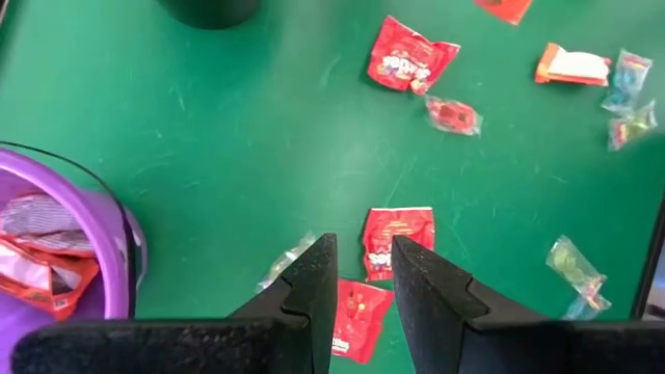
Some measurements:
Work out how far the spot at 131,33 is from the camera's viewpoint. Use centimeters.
approx. 29.7 cm
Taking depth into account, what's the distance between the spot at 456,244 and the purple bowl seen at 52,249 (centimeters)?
approx. 36.9 cm
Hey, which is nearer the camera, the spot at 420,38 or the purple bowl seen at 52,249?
the purple bowl seen at 52,249
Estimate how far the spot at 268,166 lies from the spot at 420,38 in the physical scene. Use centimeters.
approx. 19.6 cm
